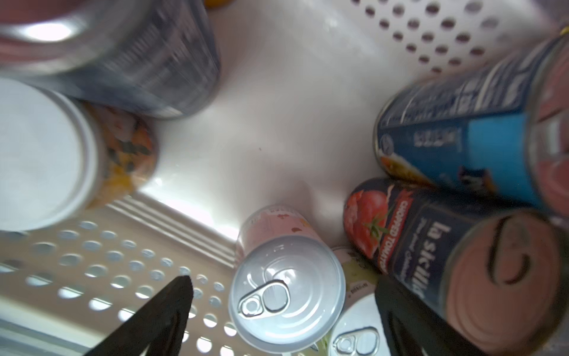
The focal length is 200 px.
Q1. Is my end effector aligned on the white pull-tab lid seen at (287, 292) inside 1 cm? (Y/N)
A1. N

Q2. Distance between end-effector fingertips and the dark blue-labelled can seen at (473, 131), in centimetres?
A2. 12.2 cm

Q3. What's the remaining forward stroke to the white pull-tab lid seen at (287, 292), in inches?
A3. 0.6 in

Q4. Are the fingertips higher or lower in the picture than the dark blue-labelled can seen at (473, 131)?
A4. lower

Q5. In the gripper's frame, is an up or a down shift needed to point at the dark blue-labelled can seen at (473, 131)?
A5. up

